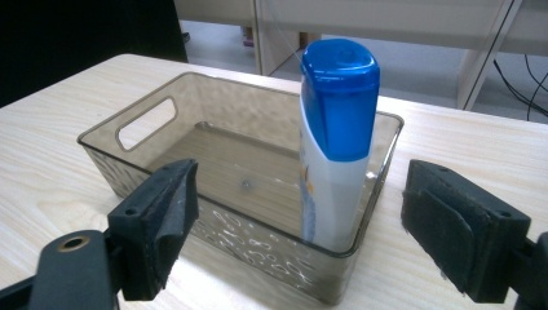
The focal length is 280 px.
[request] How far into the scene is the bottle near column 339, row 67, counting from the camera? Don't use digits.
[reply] One hundred eighteen millimetres
